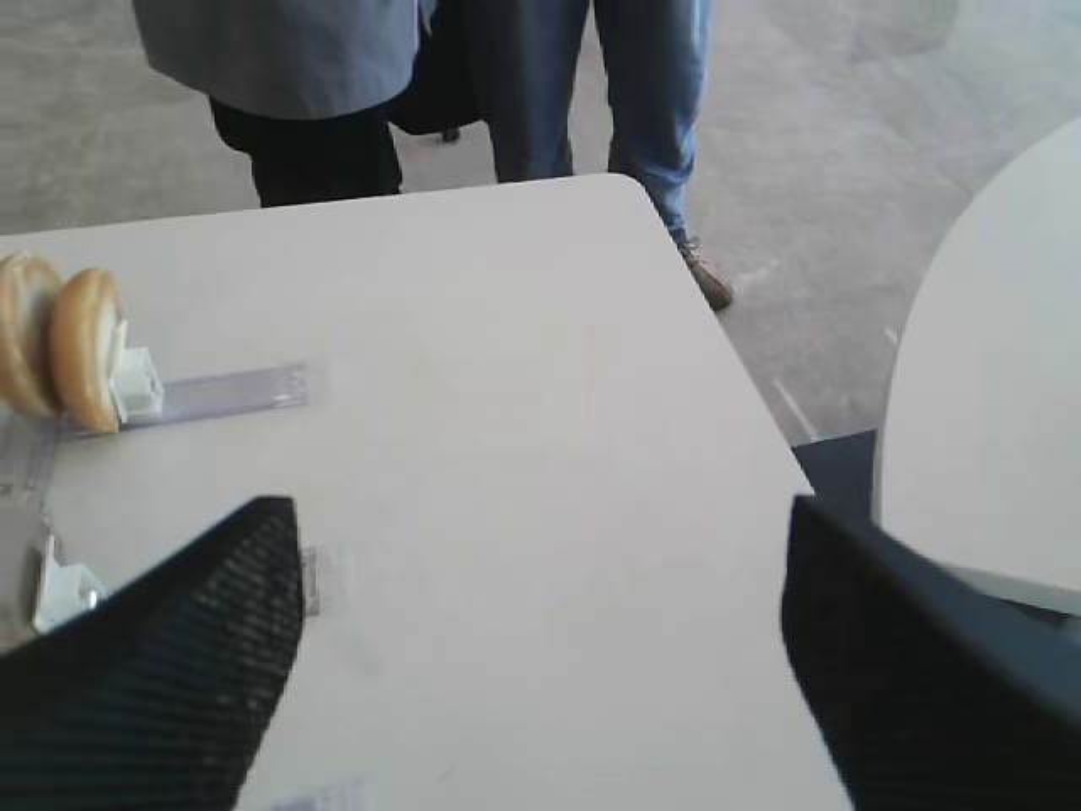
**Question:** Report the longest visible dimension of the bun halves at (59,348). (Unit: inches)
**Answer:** approximately 4 inches

